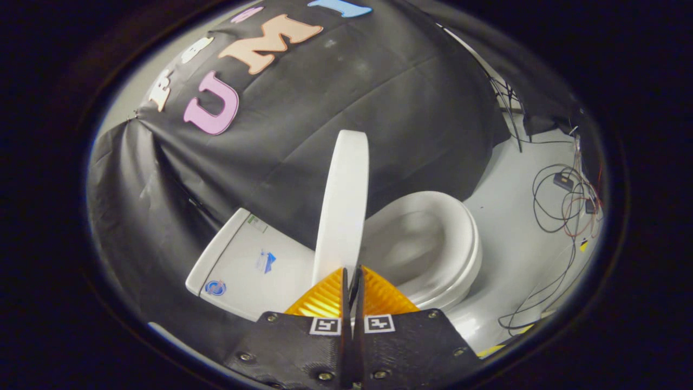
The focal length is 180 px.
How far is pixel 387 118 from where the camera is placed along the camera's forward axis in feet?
1.89

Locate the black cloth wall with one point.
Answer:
[335,108]

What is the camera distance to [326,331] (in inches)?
2.31

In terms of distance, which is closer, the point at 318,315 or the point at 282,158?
the point at 318,315

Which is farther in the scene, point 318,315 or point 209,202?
point 209,202

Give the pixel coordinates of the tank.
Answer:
(254, 265)

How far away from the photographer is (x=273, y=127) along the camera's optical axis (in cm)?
59.2

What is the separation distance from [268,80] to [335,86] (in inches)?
10.69

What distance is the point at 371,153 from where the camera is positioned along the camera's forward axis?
0.66m

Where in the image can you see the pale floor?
(514, 227)

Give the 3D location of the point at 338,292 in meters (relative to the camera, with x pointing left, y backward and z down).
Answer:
(0.009, -0.102, 0.067)

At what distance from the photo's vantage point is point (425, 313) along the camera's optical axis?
66 millimetres

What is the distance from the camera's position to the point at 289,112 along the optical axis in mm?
562

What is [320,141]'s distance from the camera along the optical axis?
63.3 centimetres

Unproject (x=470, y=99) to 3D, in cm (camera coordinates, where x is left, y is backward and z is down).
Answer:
(-49.9, -49.3, -49.5)

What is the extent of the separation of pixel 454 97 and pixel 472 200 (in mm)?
571

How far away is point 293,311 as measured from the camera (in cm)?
7.9

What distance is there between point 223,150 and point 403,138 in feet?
2.58

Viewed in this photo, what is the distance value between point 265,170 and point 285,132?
21.5cm

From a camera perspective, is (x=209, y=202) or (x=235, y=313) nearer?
(x=235, y=313)
